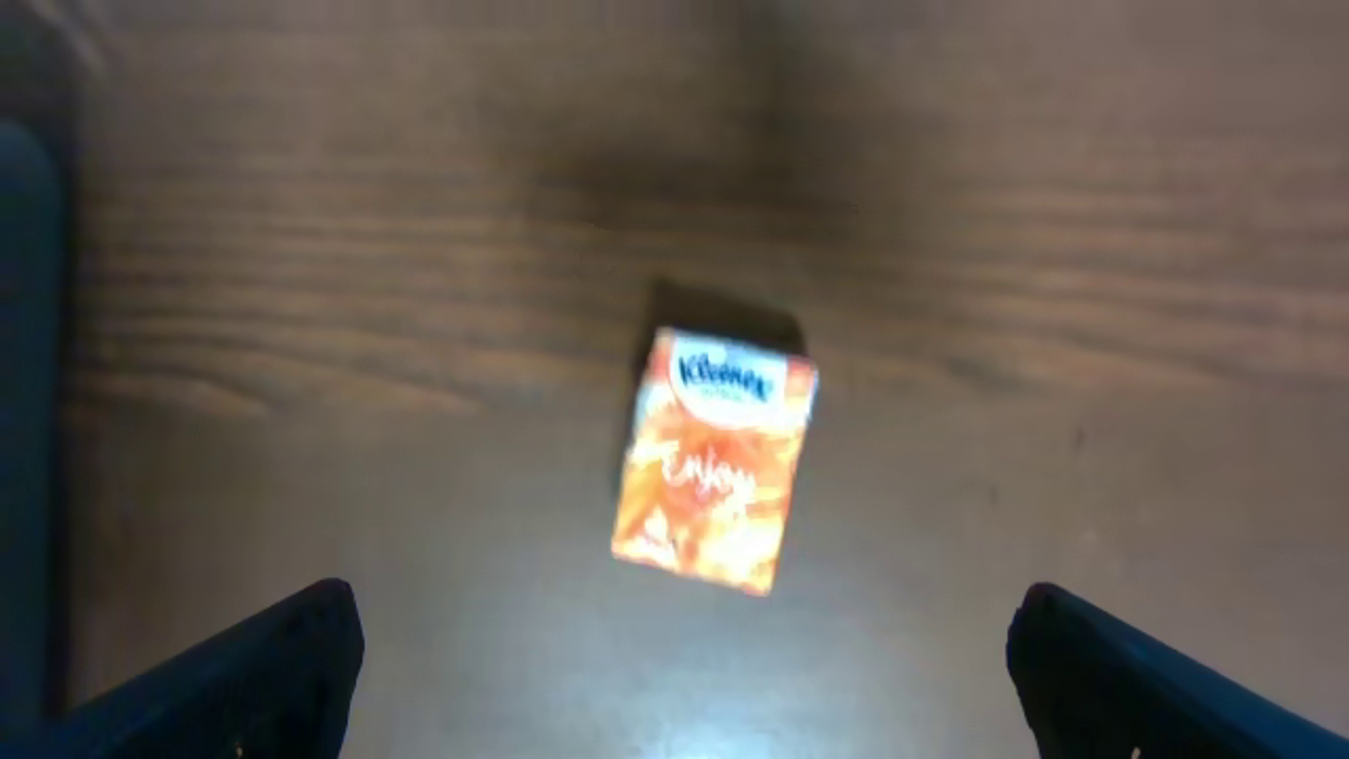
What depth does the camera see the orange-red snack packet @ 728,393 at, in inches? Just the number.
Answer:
8.3
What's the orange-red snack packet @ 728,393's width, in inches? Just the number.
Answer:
2.0
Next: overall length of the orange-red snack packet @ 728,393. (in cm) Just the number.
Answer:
7.3
